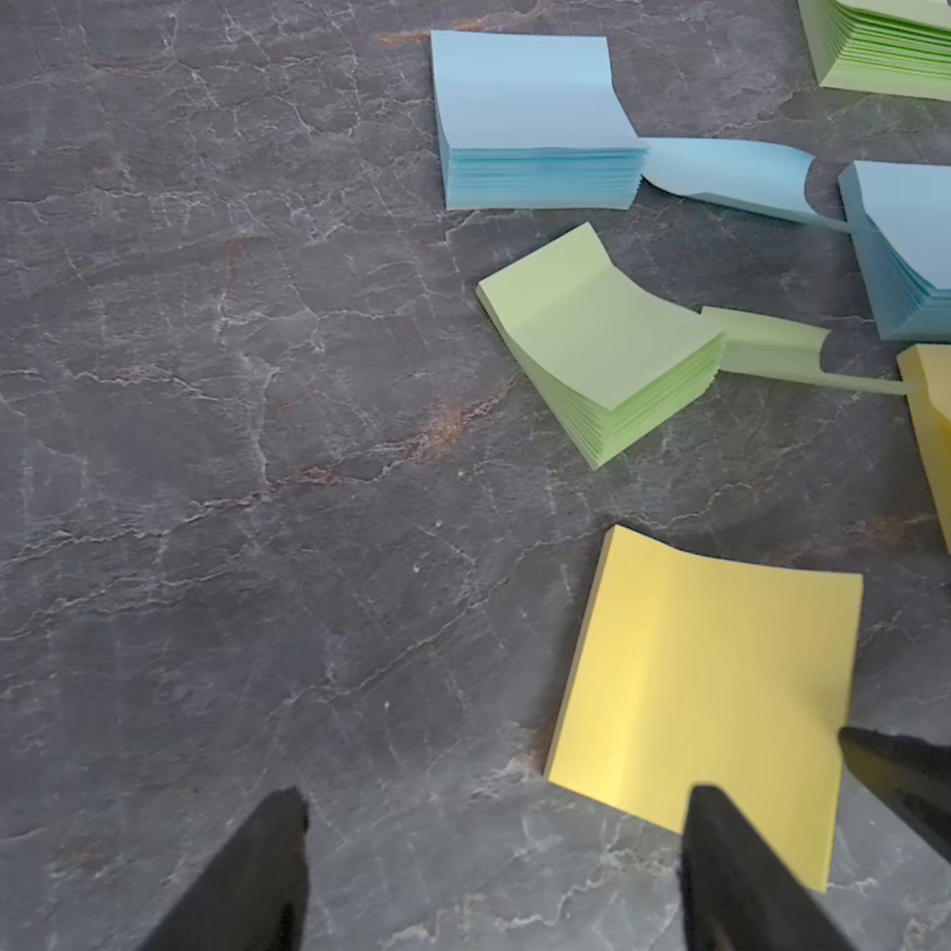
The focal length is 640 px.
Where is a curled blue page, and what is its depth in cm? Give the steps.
Position in the image: (736, 173)
Opposite edges: (741, 209), (756, 141)
Size in the image = √((756 - 741)² + (209 - 141)²) = 70 px
Real size ≈ 3.0 cm
Depth = focal length · real size / size in the image = 640 · 3.0 / 70 = 27.4 cm
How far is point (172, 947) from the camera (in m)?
0.066
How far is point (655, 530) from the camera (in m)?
0.223
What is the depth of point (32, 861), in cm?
17.0
